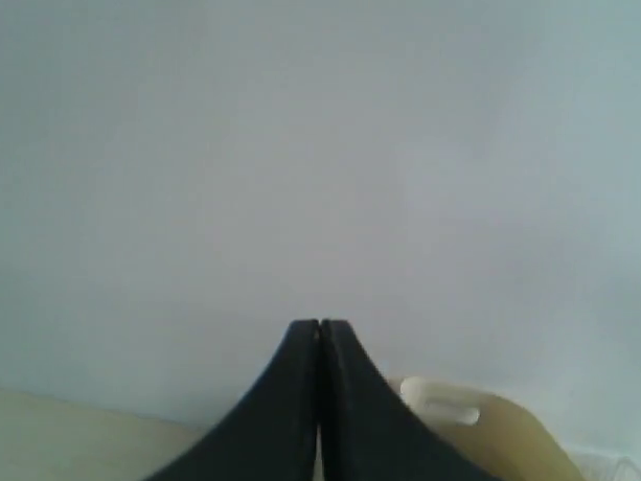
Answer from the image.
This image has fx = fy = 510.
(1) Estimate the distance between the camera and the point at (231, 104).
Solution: Its depth is about 0.576 metres.
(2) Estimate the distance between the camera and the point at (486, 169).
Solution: Its depth is about 0.592 metres.
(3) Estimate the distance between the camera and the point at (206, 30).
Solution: Its depth is about 0.547 metres.
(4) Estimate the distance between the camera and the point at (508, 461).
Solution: Its depth is about 0.670 metres.
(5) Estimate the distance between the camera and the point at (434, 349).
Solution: Its depth is about 0.671 metres.
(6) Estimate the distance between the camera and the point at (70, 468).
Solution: Its depth is about 0.594 metres.
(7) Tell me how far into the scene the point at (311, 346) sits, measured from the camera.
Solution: Estimated at 0.100 metres.
